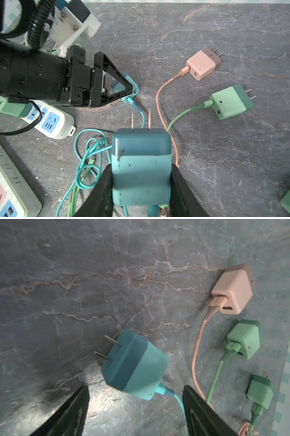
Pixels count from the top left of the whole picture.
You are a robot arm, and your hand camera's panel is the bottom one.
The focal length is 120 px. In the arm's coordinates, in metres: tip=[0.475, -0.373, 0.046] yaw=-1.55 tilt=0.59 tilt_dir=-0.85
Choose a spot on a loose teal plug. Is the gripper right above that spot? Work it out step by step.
Loose teal plug: pixel (133, 365)
Going straight down, the gripper lands at: (133, 393)
Error right in the picture ≈ 0.000 m
Error up in the picture ≈ 0.021 m
Picture right, in the arm's axes = (cos(yaw), sin(yaw)) = (cos(-1.55), sin(-1.55)) = (0.021, -1.000)
Picture up, in the arm's axes = (-sin(yaw), cos(yaw)) = (1.000, 0.021)
Move = error right × picture right + error up × picture up = 0.000 × (0.021, -1.000) + 0.021 × (1.000, 0.021) = (0.021, 0.000) m
Goal = tip + move = (0.475, -0.373) + (0.021, 0.000) = (0.496, -0.373) m
Distance to move = √(0.021² + 0.000²) = 0.021 m
Lined up (within 0.02 m)? 0.021 ≥ 0.02, so no
